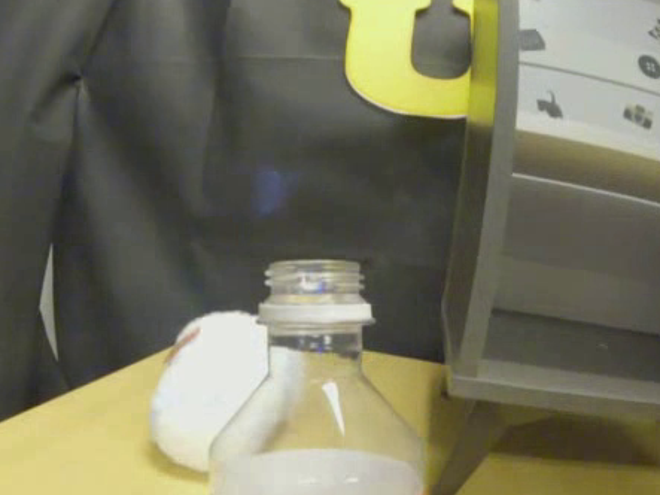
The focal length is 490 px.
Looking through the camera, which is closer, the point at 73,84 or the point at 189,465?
the point at 189,465

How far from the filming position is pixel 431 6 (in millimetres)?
990

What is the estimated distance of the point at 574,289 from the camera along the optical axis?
701 millimetres

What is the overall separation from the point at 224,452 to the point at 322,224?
0.94 meters

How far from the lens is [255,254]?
1085 mm

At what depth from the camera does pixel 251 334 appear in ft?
1.82

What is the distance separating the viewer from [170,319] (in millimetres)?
1131

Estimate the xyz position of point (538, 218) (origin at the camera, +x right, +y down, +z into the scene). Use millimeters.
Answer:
(326, -59, 695)

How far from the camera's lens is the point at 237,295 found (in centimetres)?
110.5

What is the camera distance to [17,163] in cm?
94.9

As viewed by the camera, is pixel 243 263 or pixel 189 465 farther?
pixel 243 263

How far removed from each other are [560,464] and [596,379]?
0.24 meters

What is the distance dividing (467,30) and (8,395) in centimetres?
148.3

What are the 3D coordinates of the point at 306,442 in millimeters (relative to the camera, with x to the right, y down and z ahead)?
(-5, 50, 99)

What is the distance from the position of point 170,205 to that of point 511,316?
0.82 m

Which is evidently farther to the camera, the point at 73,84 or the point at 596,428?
the point at 73,84

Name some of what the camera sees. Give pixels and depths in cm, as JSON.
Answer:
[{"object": "cabinet", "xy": [635, 202], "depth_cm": 65.4}]

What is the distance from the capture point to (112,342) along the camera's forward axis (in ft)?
3.81
